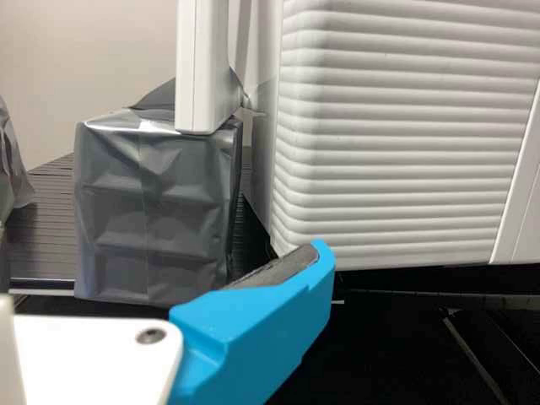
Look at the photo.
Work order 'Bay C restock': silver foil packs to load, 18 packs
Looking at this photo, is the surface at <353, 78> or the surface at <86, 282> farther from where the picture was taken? That's the surface at <86, 282>.
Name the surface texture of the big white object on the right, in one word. Ribbed
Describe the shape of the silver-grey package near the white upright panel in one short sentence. It is roughly a rectangular box.
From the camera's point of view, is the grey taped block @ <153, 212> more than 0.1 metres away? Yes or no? yes
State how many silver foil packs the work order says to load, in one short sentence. The work order says to load 18 packs.
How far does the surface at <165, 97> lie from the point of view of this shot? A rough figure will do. Somewhere near 0.25 metres.
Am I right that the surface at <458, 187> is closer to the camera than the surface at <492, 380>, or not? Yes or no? yes
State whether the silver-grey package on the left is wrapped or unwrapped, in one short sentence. The silver-grey package is wrapped.
